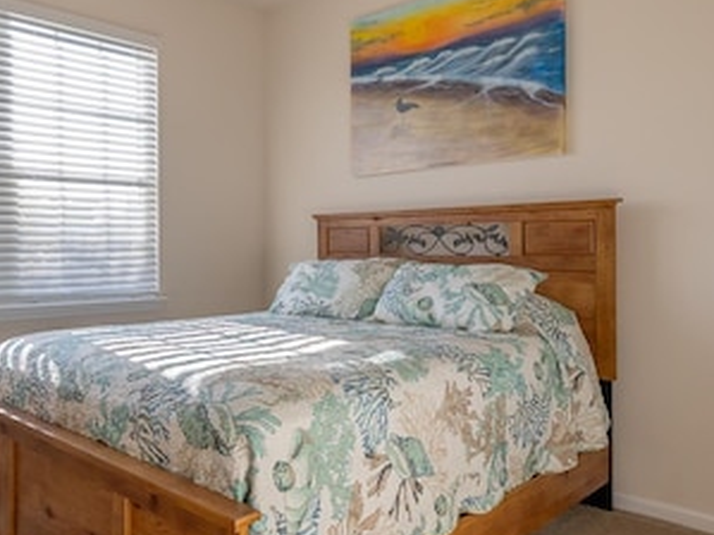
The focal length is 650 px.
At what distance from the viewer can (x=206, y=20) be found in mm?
3871

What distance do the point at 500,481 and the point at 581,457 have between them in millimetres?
787

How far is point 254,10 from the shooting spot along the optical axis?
13.7 feet

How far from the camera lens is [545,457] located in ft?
8.13

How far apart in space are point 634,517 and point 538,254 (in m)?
1.16

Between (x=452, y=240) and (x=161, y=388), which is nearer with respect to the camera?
(x=161, y=388)

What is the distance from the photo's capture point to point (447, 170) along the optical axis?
3.45 metres

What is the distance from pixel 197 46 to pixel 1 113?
4.32ft

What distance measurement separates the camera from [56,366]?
6.39ft

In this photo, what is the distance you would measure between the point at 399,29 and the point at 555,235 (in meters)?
1.43

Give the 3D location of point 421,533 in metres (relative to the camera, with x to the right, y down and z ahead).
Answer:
(0.15, 0.71, 1.83)

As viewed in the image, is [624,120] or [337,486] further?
[624,120]

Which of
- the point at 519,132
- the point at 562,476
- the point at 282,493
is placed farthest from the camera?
the point at 519,132

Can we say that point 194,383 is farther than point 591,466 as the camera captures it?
No

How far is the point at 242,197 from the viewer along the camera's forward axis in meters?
4.15

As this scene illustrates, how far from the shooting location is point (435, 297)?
283cm

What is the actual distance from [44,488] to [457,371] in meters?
1.31

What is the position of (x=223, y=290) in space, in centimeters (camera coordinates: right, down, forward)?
(-88, 14, 406)

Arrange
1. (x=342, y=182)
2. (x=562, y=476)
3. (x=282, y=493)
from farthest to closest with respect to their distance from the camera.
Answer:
1. (x=342, y=182)
2. (x=562, y=476)
3. (x=282, y=493)

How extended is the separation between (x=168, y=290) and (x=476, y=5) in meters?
2.27

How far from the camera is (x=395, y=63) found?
3.60m

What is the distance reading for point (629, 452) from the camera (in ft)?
9.94

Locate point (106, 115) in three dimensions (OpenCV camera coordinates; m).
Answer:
(-1.39, -0.83, 3.36)
